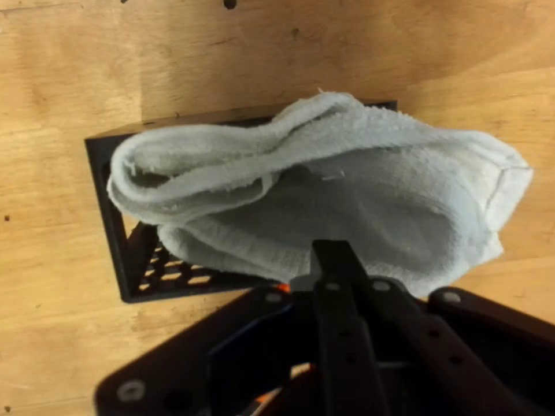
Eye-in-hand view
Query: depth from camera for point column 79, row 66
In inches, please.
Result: 11.2 in
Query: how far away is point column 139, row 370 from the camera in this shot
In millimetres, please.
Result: 89 mm
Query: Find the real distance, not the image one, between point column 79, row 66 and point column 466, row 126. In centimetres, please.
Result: 28.4 cm
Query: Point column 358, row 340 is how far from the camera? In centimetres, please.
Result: 9.6 cm
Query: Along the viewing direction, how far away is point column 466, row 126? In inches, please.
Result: 13.0 in
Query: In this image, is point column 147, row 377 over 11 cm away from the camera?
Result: no
